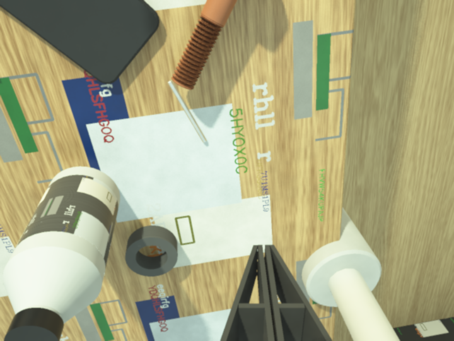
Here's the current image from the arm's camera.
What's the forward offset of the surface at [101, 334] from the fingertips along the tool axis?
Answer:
~209 millimetres
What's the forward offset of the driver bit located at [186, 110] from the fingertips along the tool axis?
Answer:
~211 millimetres
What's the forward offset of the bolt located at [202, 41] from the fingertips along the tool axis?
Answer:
~188 millimetres
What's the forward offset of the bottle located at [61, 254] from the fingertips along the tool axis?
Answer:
~93 millimetres
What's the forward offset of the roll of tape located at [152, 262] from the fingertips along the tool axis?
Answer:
~206 millimetres
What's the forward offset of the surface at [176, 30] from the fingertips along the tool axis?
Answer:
~212 millimetres
